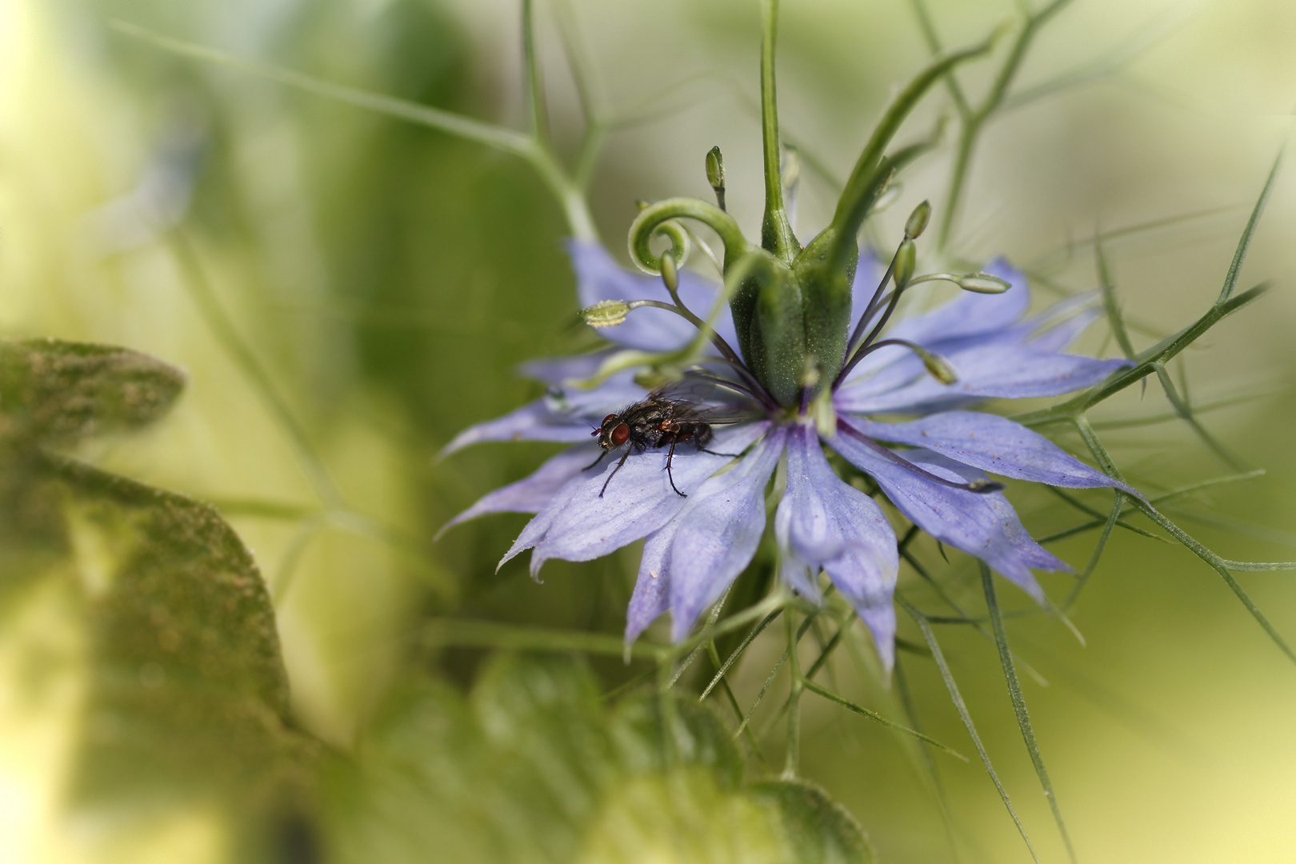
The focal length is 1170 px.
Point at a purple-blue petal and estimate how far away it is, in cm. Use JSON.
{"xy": [978, 381], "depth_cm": 7.4}
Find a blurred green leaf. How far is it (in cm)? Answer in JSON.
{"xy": [173, 646], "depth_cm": 7.0}
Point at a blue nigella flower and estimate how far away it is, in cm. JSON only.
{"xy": [798, 437], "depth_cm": 7.1}
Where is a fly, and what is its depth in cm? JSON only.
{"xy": [656, 430], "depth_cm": 6.7}
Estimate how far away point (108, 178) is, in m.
0.10
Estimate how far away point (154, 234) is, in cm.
9.7
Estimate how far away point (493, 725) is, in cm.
6.7
